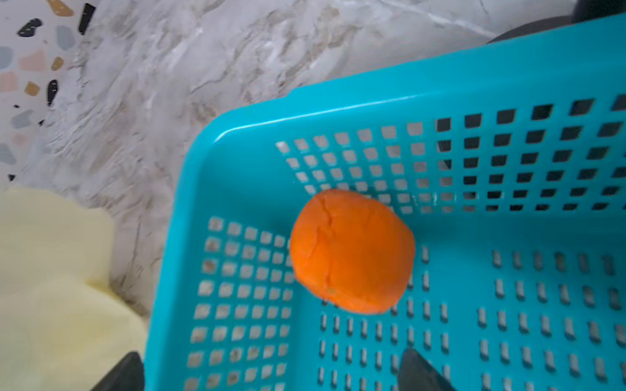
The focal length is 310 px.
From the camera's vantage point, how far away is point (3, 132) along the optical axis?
46.3 cm

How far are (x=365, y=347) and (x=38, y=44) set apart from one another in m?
0.67

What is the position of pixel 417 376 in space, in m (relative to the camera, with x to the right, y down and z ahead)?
(0.027, 0.045, 0.088)

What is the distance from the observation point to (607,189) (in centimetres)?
15.7

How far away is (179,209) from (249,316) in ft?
0.23

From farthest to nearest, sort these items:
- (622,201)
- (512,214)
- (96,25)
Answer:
(96,25) > (512,214) > (622,201)

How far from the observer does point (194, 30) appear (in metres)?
0.36

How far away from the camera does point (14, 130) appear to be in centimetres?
47.4

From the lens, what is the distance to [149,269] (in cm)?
28.8

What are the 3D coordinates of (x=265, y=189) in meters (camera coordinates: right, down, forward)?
(-0.029, -0.003, 0.180)

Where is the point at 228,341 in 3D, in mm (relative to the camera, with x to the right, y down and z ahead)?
(-47, 73, 165)

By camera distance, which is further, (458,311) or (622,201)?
(458,311)

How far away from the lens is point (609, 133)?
126 mm

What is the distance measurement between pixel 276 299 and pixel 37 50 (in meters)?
0.61

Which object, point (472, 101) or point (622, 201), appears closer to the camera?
point (472, 101)

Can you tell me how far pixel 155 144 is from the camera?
13.06 inches

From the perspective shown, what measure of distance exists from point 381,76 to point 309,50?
174 millimetres

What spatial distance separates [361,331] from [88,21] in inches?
26.86

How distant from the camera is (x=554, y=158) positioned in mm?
143

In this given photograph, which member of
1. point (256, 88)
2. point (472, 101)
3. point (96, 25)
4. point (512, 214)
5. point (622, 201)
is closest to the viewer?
point (472, 101)

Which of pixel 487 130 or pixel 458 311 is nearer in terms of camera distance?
pixel 487 130

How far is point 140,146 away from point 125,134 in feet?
0.13

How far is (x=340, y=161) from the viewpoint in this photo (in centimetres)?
16.3
